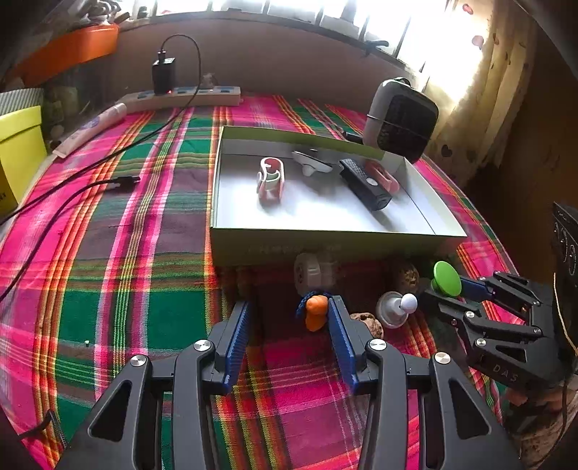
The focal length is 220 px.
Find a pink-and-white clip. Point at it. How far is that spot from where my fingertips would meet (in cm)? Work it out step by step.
Where the fingertips would meet: at (288, 303), depth ≈ 13.1 cm
Pink-and-white clip: at (271, 173), depth ≈ 18.7 cm
Forward = object depth − fingertip depth = 18.7 − 13.1 = 5.6 cm
Right of the fingertips ≈ -1.5 cm
Down from the fingertips ≈ -9.8 cm
Total distance = √(forward² + right² + down²) = √(5.6² + (-1.5)² + (-9.8)²) = 11.4 cm
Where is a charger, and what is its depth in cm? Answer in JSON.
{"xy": [159, 85], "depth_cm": 27.7}
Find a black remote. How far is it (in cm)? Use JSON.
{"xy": [364, 186], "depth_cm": 20.8}
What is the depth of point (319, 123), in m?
0.363
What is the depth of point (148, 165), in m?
0.190
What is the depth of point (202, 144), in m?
0.231
